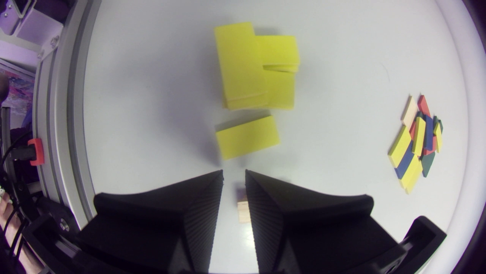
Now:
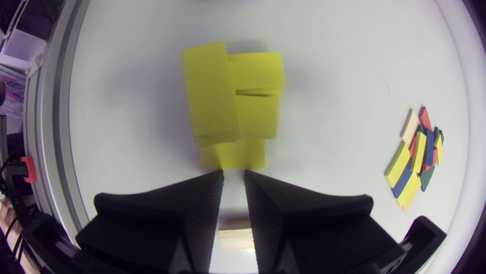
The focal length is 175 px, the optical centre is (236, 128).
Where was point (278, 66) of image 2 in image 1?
[294, 47]
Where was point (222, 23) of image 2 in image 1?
[241, 11]
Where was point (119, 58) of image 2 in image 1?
[141, 40]
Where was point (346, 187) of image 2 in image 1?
[353, 162]
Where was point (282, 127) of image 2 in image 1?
[296, 103]
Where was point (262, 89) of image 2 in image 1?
[281, 66]
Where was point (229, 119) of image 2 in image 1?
[258, 85]
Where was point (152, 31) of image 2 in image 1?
[175, 15]
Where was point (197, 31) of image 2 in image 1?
[218, 17]
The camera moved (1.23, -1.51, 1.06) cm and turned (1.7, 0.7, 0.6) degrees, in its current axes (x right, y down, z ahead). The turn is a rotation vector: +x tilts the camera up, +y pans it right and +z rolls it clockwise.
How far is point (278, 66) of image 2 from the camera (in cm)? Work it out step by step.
Match in image 1: (294, 47)
Lens distortion: too large to triangulate
Estimated depth ≈ 9.0 cm
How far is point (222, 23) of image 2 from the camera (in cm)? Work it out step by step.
Match in image 1: (241, 11)
Lens distortion: too large to triangulate
Estimated depth ≈ 11.4 cm
